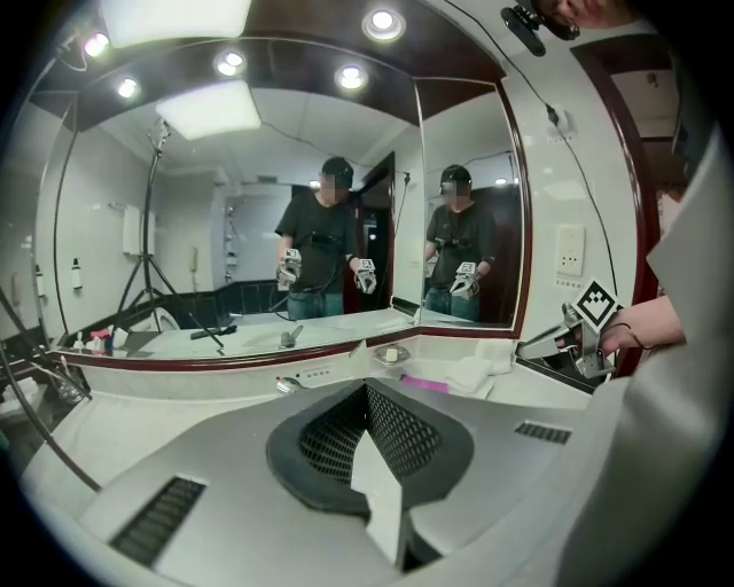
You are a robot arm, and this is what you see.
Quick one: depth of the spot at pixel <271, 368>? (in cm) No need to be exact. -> about 39cm
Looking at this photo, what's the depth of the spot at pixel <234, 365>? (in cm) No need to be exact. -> about 35cm
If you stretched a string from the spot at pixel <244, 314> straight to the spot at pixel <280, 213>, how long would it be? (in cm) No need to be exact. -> about 148cm
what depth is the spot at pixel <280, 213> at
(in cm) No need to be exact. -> about 208cm
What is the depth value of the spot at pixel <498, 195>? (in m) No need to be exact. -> about 0.59m
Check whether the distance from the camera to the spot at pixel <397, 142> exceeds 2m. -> no
